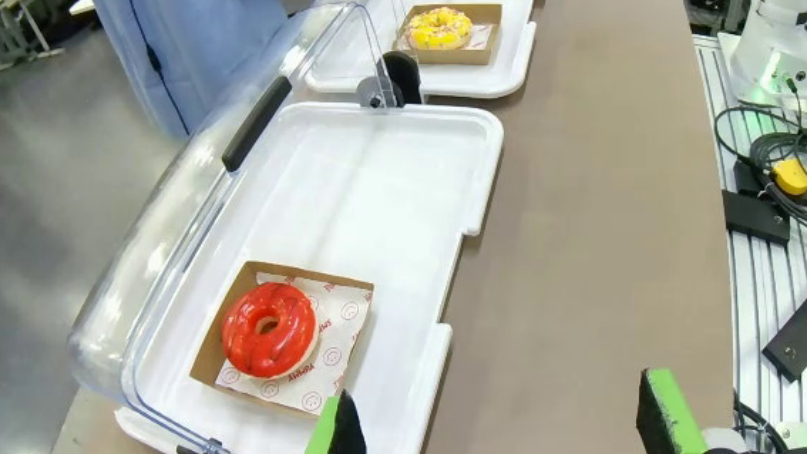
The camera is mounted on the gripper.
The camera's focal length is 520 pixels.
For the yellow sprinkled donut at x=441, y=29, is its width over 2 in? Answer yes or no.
Yes

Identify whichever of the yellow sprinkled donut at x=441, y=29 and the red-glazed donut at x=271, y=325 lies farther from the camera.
yellow sprinkled donut

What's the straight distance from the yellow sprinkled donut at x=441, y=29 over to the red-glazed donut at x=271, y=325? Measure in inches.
18.9

